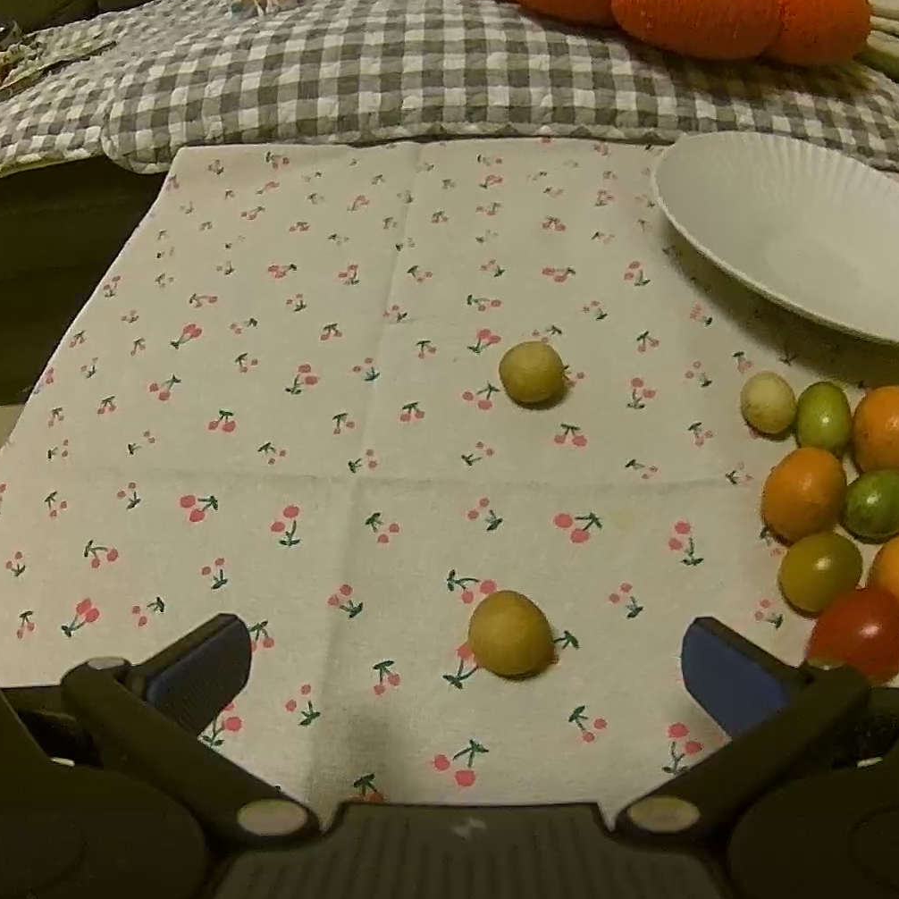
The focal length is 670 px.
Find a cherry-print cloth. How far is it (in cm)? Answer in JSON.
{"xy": [274, 426], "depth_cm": 28.0}
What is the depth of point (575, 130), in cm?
42.2
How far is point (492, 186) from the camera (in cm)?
40.0
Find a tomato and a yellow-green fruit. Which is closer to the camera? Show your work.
Tomato: at (865, 632), depth ~ 18.4 cm
Yellow-green fruit: at (508, 632), depth ~ 20.4 cm
Compare the depths: 18.4 < 20.4
Answer: tomato
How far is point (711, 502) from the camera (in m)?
0.249
